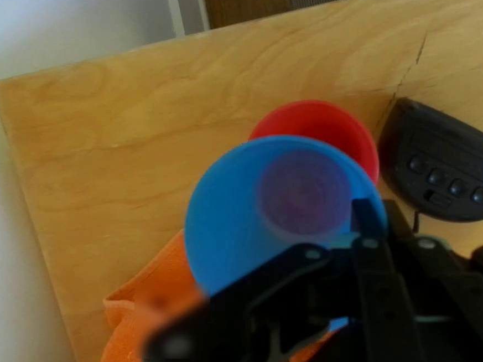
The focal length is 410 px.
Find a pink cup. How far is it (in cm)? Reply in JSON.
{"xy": [323, 118], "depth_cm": 22.2}
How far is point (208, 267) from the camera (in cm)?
17.5
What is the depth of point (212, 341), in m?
0.086
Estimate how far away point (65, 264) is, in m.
0.348
